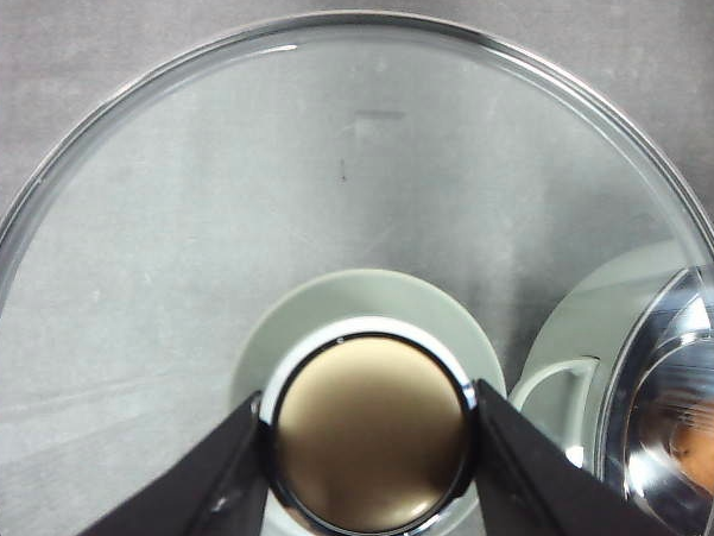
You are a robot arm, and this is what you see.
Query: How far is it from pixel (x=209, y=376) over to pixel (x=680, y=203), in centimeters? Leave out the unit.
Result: 31
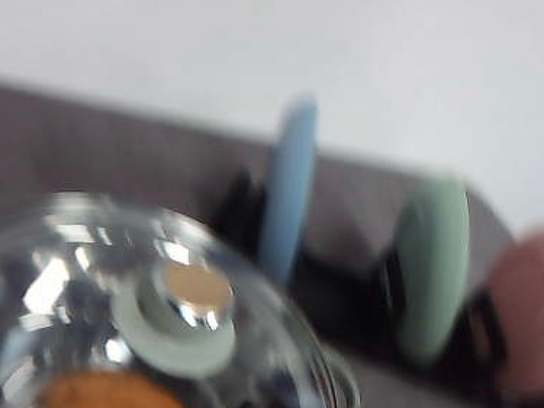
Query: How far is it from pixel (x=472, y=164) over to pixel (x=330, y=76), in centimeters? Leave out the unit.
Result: 41
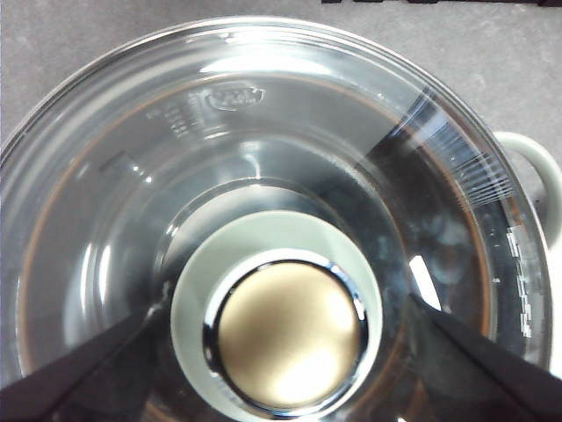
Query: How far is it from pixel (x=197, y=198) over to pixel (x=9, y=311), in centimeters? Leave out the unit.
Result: 11
